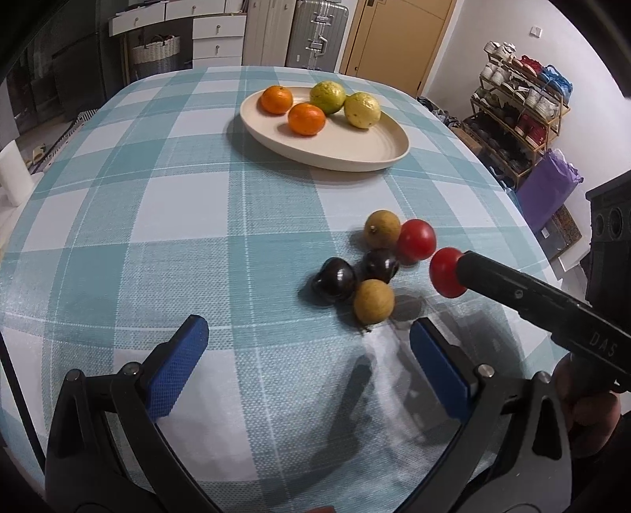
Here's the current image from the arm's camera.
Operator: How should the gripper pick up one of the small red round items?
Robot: Gently, with a light squeeze from both sides.
Operator: Guess how far point <350, 206> is from the lens. Give it in inches.
Robot: 8
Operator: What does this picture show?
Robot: A gripper reaches over a table with a checked cloth, where small round fruit-like items lie near a plate of fruit, with a shoe rack and a suitcase in the background.
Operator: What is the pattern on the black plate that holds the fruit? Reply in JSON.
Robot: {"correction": "The plate holding the fruit is not black; it is a plain cream colour with no visible pattern."}
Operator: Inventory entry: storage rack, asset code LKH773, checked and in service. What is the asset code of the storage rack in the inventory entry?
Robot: LKH773
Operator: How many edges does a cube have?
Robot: 12 edges
